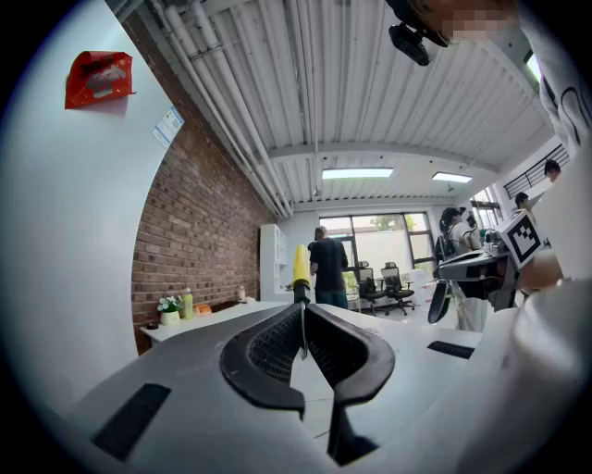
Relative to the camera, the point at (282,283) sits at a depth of 3.18 m.
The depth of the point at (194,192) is 1.02 m.
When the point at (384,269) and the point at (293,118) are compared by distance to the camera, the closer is the point at (293,118).
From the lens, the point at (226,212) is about 1.50 m away.
